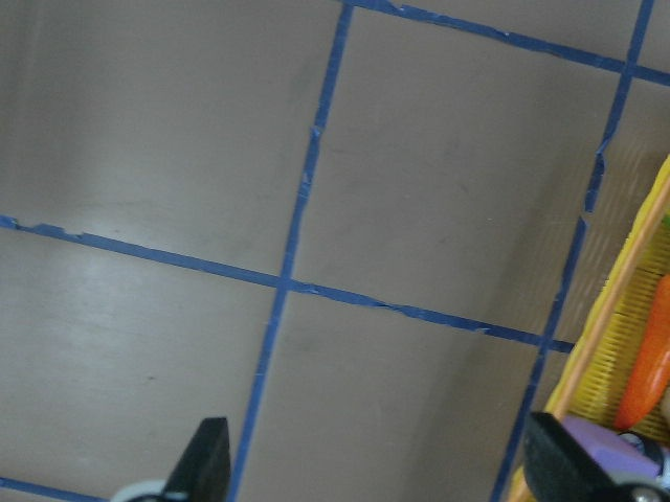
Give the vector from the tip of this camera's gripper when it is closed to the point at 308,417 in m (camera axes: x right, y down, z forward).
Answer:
(-0.040, 0.092, 0.273)

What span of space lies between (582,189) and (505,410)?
0.674 ft

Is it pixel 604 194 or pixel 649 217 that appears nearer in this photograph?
pixel 649 217

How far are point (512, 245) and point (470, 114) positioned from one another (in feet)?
0.381

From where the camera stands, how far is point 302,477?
44.0 cm

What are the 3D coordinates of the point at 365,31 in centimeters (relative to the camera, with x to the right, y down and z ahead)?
(2.0, -17.3, 38.8)

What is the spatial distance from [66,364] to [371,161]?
31.7cm

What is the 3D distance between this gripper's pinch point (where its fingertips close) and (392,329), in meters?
0.265

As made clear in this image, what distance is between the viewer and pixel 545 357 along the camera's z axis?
42.9 cm

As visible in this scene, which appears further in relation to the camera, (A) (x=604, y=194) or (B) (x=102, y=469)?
(B) (x=102, y=469)

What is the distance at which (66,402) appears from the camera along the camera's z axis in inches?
16.78

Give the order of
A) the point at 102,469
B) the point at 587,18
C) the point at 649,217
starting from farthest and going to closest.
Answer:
1. the point at 102,469
2. the point at 587,18
3. the point at 649,217

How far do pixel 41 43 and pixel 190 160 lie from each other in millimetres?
148

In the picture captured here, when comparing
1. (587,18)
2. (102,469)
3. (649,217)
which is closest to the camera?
(649,217)

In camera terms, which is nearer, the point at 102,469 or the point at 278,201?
the point at 278,201

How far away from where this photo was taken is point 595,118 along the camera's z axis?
0.401m

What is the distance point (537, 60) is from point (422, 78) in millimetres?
95

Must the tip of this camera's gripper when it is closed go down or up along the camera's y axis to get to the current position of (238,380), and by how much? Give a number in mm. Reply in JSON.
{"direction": "down", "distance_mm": 57}

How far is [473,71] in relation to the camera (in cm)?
39.4

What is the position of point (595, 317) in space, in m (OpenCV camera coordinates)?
(0.196, 0.054, 0.372)

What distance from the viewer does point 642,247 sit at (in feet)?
1.159

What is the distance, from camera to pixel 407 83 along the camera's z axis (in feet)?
1.293

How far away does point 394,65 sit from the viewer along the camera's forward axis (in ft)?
1.286

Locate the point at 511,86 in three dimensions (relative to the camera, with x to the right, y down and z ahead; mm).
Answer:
(139, -132, 396)

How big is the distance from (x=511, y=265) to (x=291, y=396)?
22.4 cm

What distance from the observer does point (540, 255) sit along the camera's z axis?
16.37 inches

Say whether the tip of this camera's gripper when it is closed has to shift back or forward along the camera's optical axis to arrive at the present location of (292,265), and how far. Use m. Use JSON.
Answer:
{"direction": "forward", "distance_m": 0.254}
